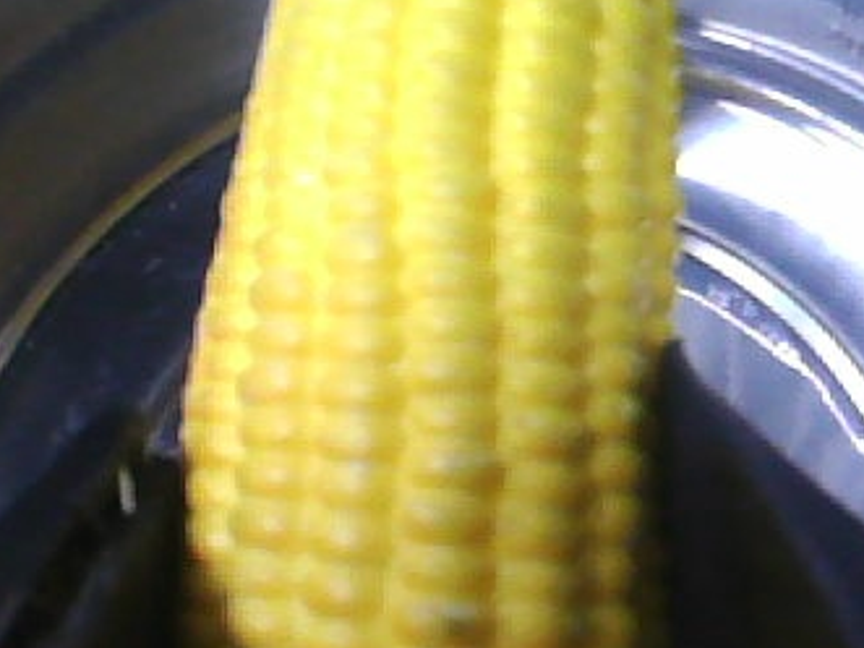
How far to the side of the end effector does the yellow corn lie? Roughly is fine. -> right: 2 millimeters
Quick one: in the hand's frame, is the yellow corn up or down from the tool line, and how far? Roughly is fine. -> up: 27 millimeters
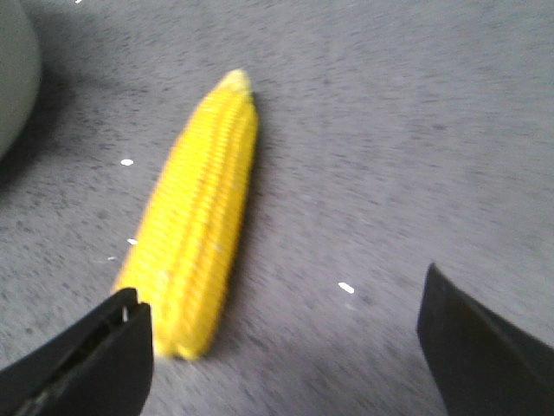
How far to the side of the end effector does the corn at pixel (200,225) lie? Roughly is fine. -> left: 40 millimeters
